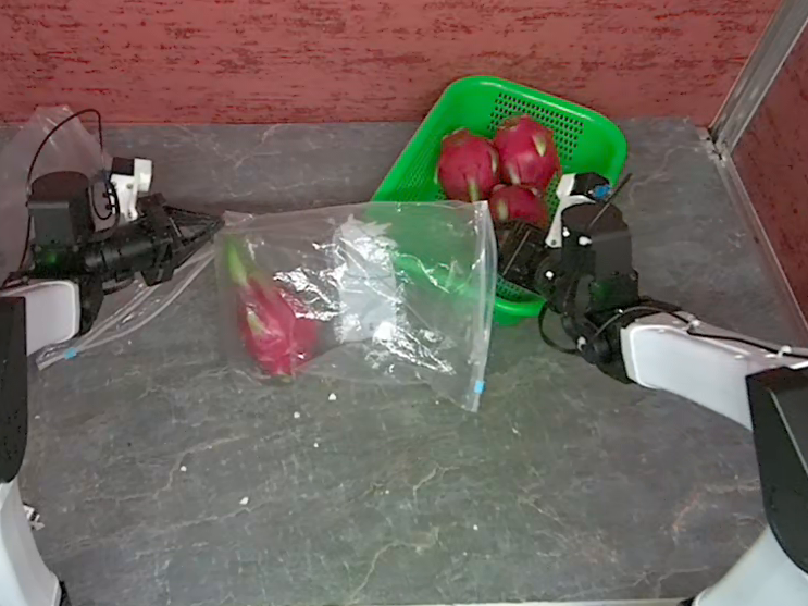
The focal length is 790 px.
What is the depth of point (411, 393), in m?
0.946
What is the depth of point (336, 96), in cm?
122.2
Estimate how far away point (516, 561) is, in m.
0.836
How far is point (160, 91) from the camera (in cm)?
121.6
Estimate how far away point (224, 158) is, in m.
1.205
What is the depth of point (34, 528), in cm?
84.6
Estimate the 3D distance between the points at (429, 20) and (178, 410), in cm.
62.1
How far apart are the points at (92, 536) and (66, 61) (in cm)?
66.8
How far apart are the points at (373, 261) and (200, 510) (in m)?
0.333
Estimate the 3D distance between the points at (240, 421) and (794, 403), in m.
0.601
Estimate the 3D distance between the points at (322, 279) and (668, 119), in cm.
70.8
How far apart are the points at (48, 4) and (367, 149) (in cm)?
50.5
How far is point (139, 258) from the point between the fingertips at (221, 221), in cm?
11.7
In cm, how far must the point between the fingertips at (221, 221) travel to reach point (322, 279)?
15.0
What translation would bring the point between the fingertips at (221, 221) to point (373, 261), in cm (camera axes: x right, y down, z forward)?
17.5, 4.2, -8.2
